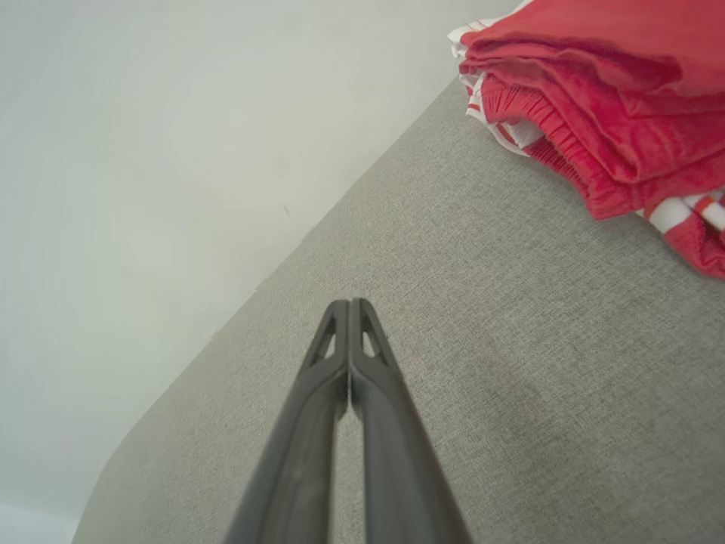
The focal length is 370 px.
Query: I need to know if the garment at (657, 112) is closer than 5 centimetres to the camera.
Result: No.
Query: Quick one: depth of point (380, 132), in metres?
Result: Around 0.58 metres.
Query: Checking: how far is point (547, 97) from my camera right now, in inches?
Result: Around 6 inches.
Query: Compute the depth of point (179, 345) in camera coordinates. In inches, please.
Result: Around 29 inches.
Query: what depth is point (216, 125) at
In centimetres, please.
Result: Around 55 centimetres.
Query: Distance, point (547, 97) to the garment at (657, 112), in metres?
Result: Around 0.04 metres.
